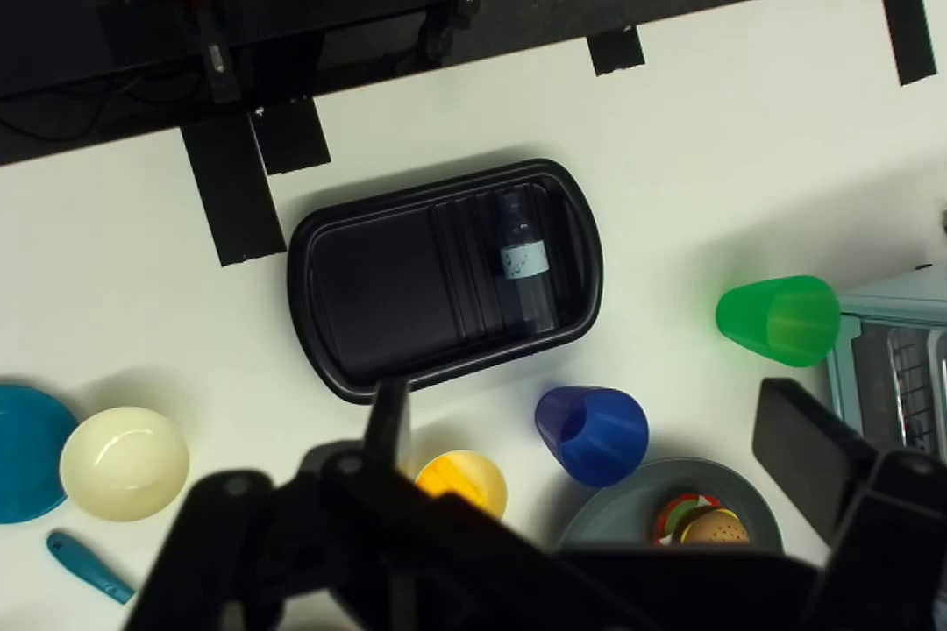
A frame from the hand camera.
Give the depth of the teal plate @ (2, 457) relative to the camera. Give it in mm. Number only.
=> 454
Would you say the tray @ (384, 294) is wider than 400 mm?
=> no
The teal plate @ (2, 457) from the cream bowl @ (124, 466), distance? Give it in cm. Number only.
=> 8.1
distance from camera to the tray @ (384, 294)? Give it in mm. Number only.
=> 519
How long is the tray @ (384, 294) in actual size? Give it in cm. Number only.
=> 25.7
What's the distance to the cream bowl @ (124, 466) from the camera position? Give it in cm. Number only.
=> 46.9
